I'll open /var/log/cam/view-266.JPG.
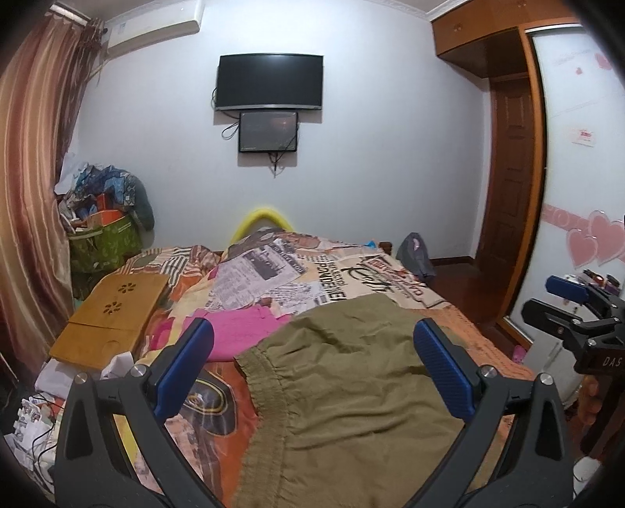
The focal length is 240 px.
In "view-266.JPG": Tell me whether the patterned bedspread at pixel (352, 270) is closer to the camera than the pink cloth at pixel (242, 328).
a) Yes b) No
b
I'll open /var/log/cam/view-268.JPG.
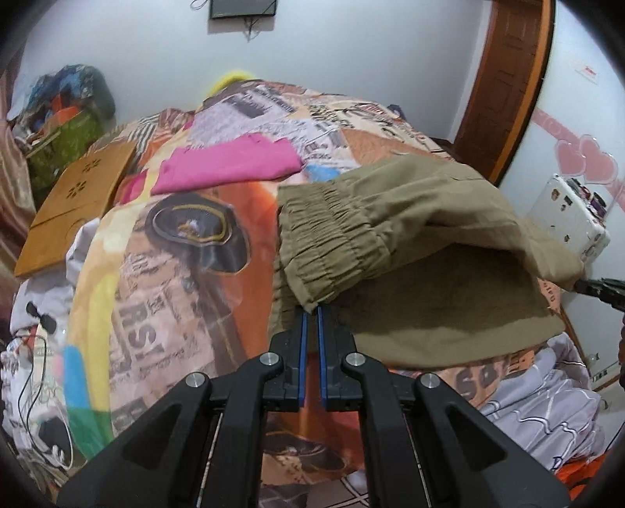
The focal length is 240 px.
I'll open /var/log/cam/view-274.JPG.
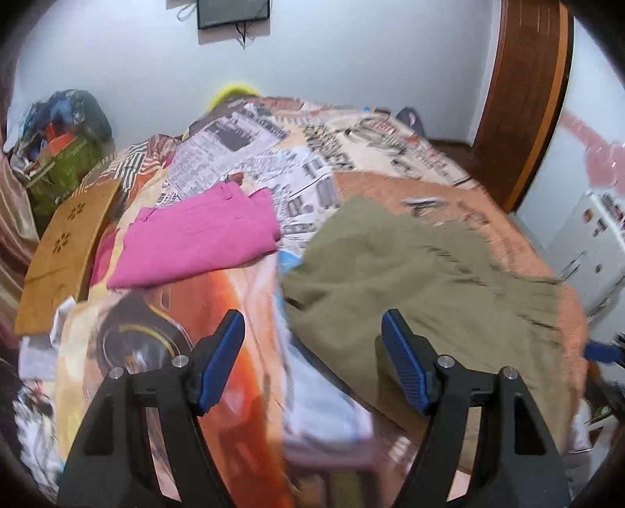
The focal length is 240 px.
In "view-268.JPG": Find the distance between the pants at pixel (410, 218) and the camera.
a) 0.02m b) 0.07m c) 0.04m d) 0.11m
d
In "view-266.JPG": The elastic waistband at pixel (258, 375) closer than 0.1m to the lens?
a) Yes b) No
b
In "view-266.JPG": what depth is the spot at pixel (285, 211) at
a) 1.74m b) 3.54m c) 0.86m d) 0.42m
a
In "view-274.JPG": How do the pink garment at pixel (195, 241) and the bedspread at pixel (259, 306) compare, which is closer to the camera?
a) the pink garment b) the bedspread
b
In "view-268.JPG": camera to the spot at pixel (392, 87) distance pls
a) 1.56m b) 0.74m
a
